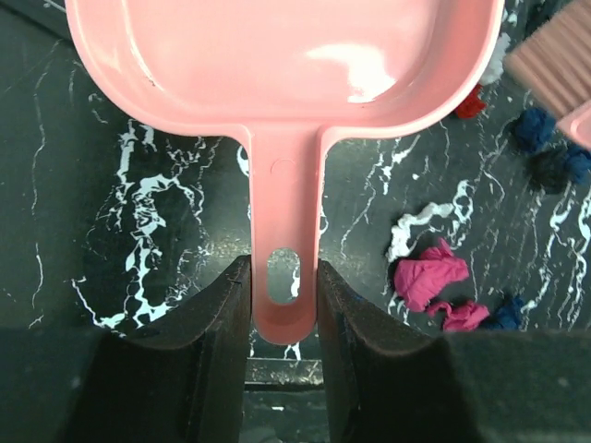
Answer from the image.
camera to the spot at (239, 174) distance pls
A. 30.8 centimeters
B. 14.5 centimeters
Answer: A
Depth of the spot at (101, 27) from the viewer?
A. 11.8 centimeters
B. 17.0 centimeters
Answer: A
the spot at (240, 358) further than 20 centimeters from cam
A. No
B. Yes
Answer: A
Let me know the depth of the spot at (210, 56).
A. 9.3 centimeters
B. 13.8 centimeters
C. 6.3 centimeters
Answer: B
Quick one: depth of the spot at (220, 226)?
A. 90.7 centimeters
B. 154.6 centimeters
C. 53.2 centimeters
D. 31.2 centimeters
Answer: D
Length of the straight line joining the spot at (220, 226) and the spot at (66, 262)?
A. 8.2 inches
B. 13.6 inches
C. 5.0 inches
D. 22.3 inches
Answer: C
